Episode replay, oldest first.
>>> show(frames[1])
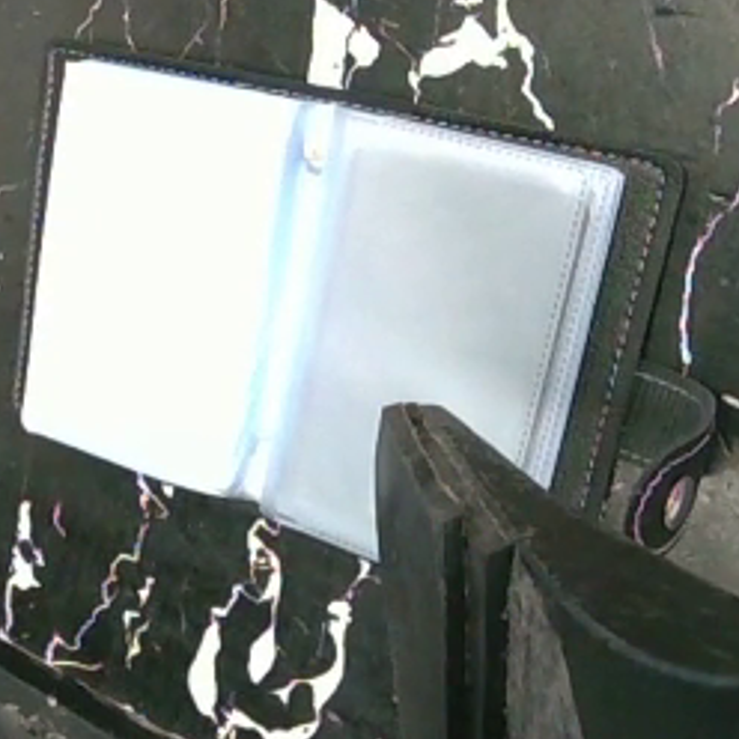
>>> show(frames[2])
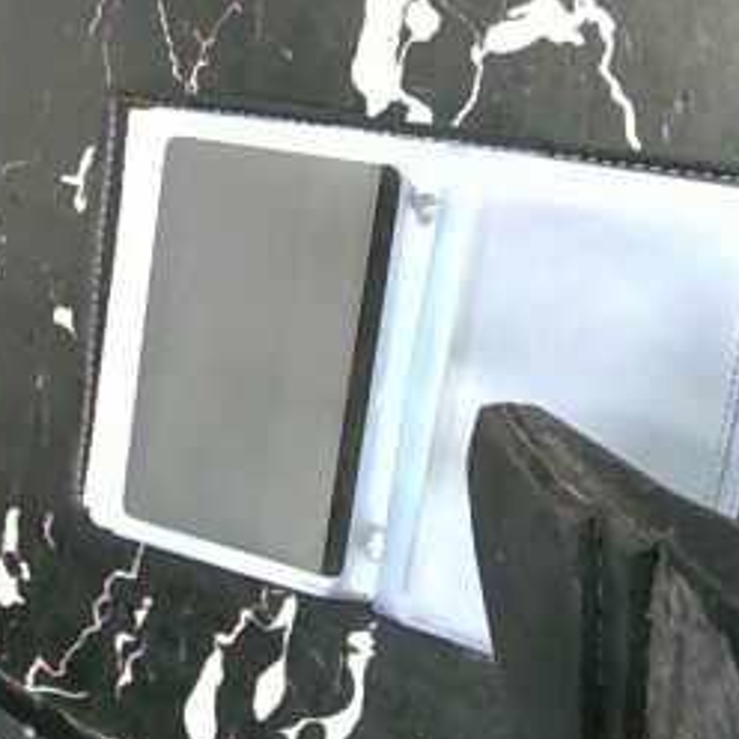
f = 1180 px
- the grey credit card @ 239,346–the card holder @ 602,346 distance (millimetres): 75
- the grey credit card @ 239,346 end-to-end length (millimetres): 84
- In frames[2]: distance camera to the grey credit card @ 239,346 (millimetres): 249
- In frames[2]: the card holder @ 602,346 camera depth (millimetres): 215
